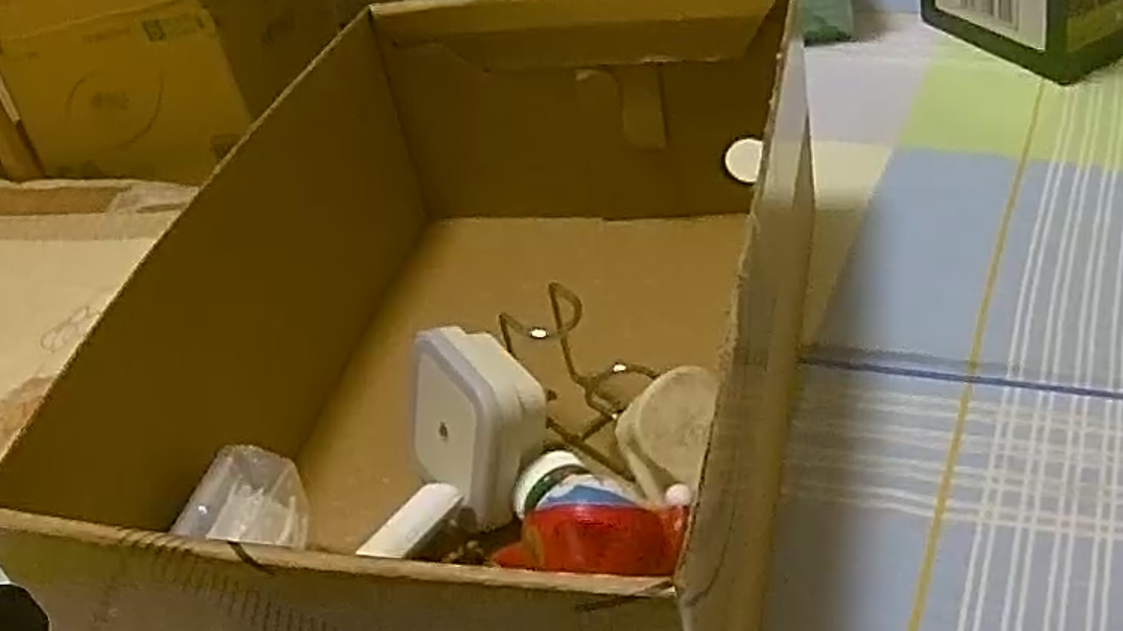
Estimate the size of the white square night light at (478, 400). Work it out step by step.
Physical size ≈ 7.0 cm
Endpoints: (478, 333), (478, 525)
Apparent size = 525 - 333 = 192 px
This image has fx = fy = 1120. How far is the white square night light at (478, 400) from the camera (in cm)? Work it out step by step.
Distance = focal length · physical size / apparent size = 1120 · 7.0 / 192 = 40.8 cm
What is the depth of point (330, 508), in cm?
44.2
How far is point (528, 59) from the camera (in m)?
0.512
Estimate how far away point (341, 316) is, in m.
0.504
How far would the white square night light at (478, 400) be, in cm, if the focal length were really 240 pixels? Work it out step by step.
Distance = focal length · physical size / apparent size = 240 · 7.0 / 192 = 8.8 cm
